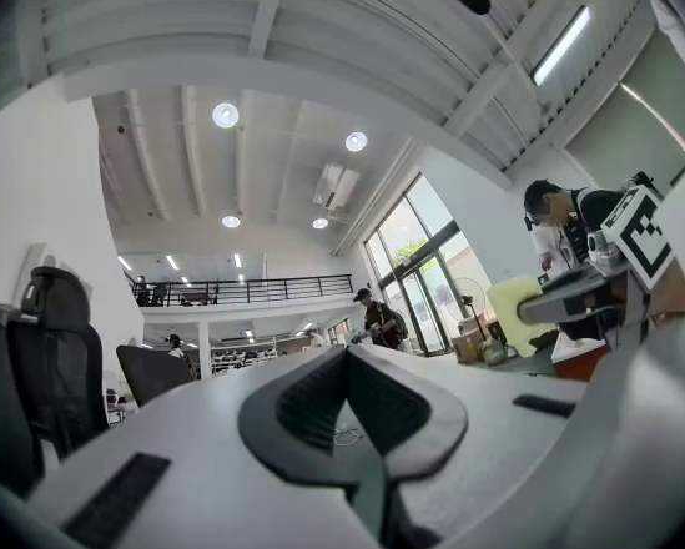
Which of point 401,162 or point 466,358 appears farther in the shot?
point 401,162

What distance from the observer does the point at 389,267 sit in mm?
5775

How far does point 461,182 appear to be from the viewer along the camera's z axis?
3.167 m

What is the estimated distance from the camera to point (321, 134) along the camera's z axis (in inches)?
152.43

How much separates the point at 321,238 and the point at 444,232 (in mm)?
4662

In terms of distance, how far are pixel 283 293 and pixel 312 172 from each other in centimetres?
381.8

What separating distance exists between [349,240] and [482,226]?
4.437m

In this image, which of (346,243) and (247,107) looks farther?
(346,243)

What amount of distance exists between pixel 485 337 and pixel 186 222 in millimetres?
8098

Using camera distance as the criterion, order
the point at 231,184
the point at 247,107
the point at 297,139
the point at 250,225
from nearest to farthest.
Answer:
the point at 247,107
the point at 297,139
the point at 231,184
the point at 250,225

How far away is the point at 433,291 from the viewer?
14.785ft

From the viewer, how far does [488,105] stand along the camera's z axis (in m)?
1.277

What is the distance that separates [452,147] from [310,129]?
141.93 inches

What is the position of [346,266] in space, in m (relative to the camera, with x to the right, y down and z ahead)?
(0.144, -0.316, 7.374)

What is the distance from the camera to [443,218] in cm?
398.4

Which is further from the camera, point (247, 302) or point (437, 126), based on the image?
point (247, 302)

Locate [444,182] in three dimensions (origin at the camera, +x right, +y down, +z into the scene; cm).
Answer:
(223.4, -195.4, 349.2)

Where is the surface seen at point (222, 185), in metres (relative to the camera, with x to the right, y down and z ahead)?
(-3.541, -2.550, 4.608)

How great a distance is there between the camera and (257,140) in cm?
368.2

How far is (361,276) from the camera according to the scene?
21.911 feet

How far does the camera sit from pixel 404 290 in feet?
17.425

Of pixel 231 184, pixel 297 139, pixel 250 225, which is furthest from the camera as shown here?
pixel 250 225

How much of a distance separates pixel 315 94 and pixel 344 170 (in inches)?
153.81
